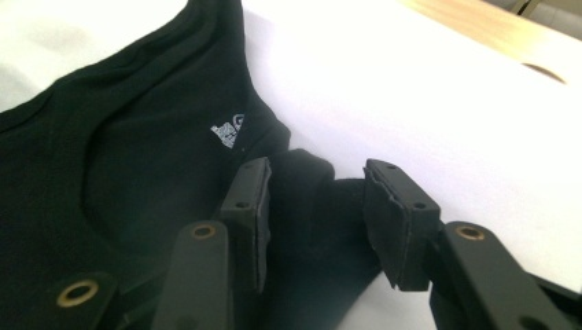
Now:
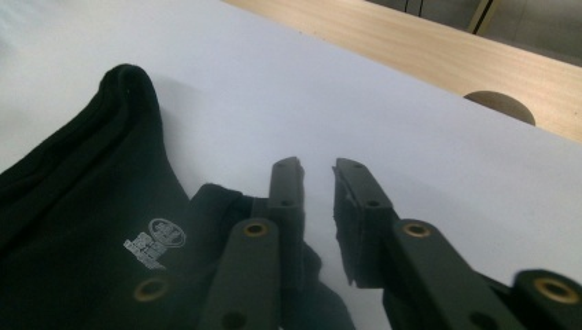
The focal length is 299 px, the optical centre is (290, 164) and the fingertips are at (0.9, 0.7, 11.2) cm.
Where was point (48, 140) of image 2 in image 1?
[142, 40]
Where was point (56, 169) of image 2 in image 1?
[147, 66]
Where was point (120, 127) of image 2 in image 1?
[205, 39]
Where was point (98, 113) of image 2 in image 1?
[185, 24]
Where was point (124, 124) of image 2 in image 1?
[208, 37]
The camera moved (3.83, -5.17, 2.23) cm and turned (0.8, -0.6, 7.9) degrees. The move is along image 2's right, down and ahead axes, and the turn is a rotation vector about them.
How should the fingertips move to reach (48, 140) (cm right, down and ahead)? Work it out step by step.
Same point in image 1: (142, 40)
Lens distortion: small
Without the rotation = (142, 40) rotated by (-0.8, 0.6, -7.9) degrees = (131, 67)
Disparity in x = 131 - 48 = 83 px
Pixels from centre = 131 - 290 = -159 px
Depth = (focal length * move right - pixels from centre * move ahead) / disparity = (299 * 3.83 - (-159) * 2.23) / 83 = (1145.17 - (-354.57)) / 83 = 1499.74 / 83 = 18.1 cm
Right of the camera: about -14.8 cm
Down from the camera: about -1.4 cm
From the fingertips = (right, down, depth) - fingertips = (-14.8, -1.4, 18.1) - (0.9, 0.7, 11.2) = (-15.7, -2.1, 6.9) cm
If I closed now, would that point be between the fingertips? no
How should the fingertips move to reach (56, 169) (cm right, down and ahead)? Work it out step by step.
Same point in image 1: (147, 66)
Lens distortion: small
Without the rotation = (147, 66) rotated by (-0.8, 0.6, -7.9) degrees = (140, 91)
Disparity in x = 140 - 56 = 84 px
Pixels from centre = 140 - 290 = -150 px
Depth = (focal length * move right - pixels from centre * move ahead) / disparity = (299 * 3.83 - (-150) * 2.23) / 84 = (1145.17 - (-334.5)) / 84 = 1479.67 / 84 = 17.6 cm
Right of the camera = (x - centre x) * depth / focal length = (56 - 290) * 17.6 / 299 = -13.8 cm
Down from the camera = (y - centre y) * depth / focal length = (169 - 164) * 17.6 / 299 = 0.3 cm
From the fingertips = (right, down, depth) - fingertips = (-13.8, 0.3, 17.6) - (0.9, 0.7, 11.2) = (-14.7, -0.4, 6.4) cm
If I closed now, would that point be between the fingertips? no
